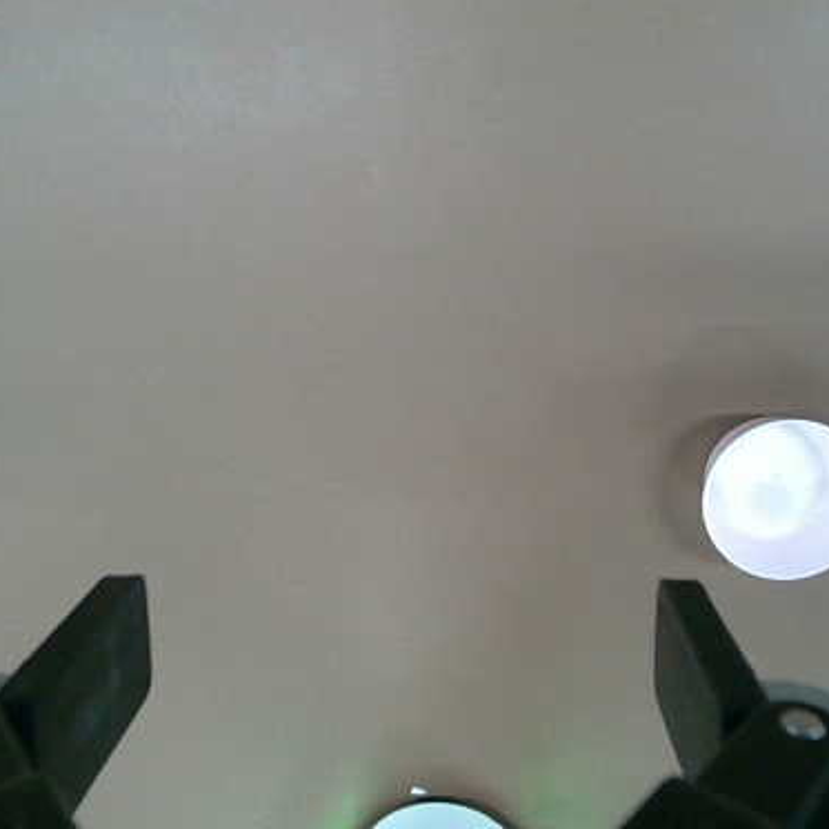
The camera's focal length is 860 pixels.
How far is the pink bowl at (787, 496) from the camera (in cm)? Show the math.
Physical size ≈ 12.1 cm
Opposite edges: (788, 418), (788, 581)
Apparent size = 581 - 418 = 163 px
Depth = focal length × physical size / apparent size = 860 × 12.1 / 163 = 63.8 cm
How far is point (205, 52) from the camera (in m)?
0.603
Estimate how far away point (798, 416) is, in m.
0.630
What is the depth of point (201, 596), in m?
0.680
